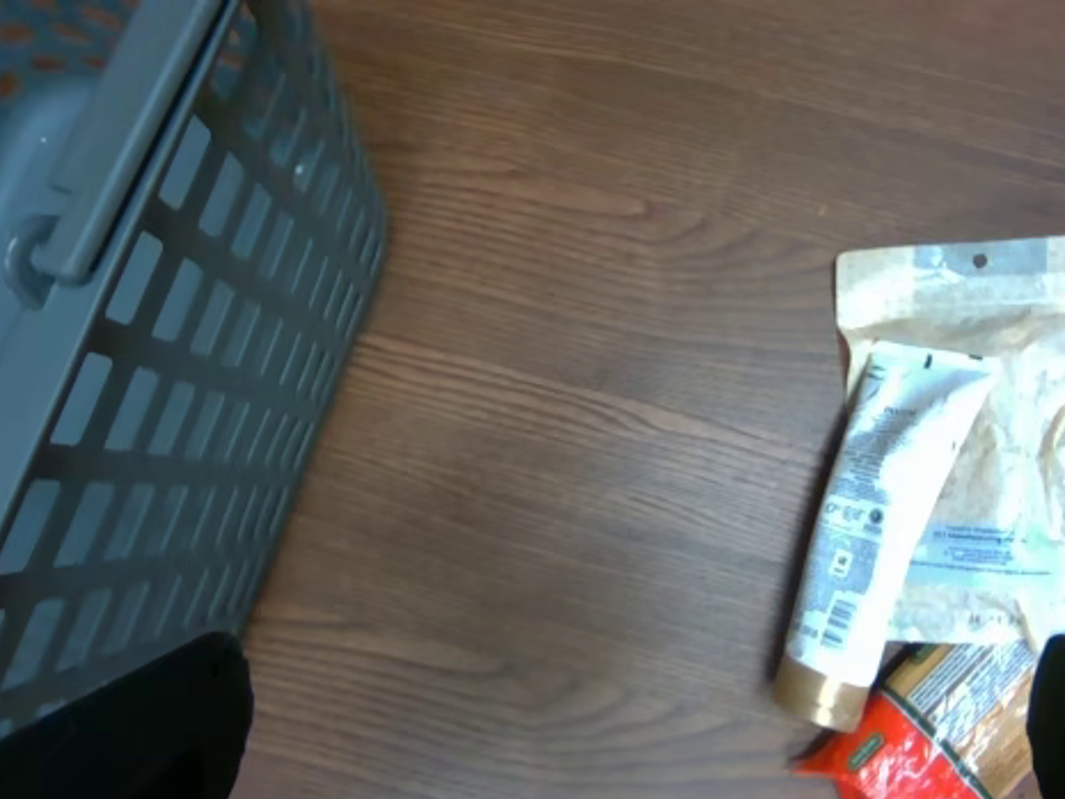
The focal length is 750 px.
Q1. To grasp the white tube at (926, 385), what opening width is needed? Give it in mm. Format: JSON
A1. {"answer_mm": 51}

Q2. What's the overall length of the white tube at (926, 385)? Give it in mm. Format: JSON
A2. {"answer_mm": 212}

Q3. Identify whichever of the grey basket at (140, 202) and the white tube at (926, 385) lies farther from the camera. Format: JSON
A3. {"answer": "white tube"}

